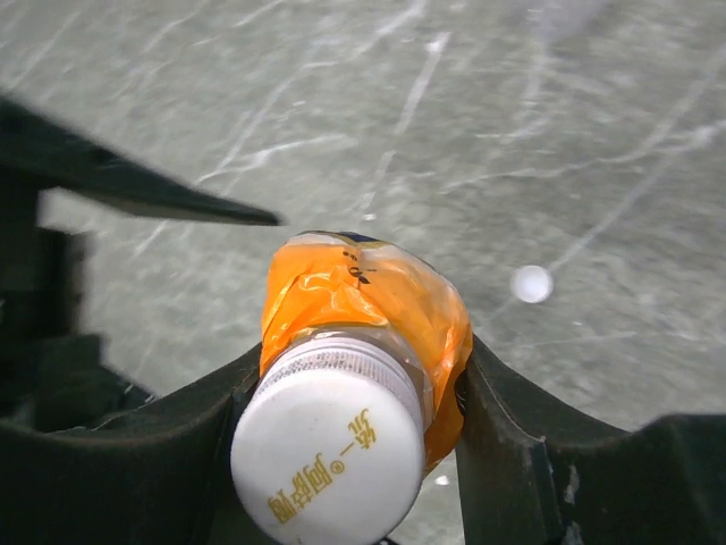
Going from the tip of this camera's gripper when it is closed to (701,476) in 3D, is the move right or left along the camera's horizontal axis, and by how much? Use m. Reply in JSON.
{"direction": "right", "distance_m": 0.017}

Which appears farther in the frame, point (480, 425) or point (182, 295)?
point (182, 295)

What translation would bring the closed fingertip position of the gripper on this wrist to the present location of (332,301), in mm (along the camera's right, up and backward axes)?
(-11, 12, 41)

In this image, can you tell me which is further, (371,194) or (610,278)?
(371,194)

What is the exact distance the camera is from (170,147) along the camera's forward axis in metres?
0.503

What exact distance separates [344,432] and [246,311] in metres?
0.418

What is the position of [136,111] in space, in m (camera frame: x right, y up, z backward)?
(-0.229, 0.163, -0.512)

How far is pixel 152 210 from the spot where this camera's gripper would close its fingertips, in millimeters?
123

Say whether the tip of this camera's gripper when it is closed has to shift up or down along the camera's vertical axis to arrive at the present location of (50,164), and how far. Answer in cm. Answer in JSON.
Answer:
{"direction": "up", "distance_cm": 5.4}

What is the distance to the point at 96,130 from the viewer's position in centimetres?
52.5

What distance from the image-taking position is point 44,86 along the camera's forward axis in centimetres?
54.1

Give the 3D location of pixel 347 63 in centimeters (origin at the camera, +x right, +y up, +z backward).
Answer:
(-1.4, 19.3, -45.4)

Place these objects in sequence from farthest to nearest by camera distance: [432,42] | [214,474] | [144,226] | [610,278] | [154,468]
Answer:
[144,226] → [432,42] → [610,278] → [214,474] → [154,468]

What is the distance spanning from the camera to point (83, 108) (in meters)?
0.529

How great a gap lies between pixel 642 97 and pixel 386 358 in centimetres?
40.6

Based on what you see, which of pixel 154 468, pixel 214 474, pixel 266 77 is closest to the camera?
pixel 154 468

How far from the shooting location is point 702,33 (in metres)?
0.376

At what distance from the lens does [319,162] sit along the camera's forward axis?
1.516 feet

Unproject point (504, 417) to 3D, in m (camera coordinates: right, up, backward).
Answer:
(0.022, -0.023, -0.076)

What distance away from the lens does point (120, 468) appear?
2.00 inches

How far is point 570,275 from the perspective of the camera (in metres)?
0.405

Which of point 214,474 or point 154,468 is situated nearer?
point 154,468

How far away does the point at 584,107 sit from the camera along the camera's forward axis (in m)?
0.400

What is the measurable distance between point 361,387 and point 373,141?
1.293ft

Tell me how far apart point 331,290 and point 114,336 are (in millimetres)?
485

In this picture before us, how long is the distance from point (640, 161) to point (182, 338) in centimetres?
45.2

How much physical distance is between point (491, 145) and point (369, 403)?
1.255ft
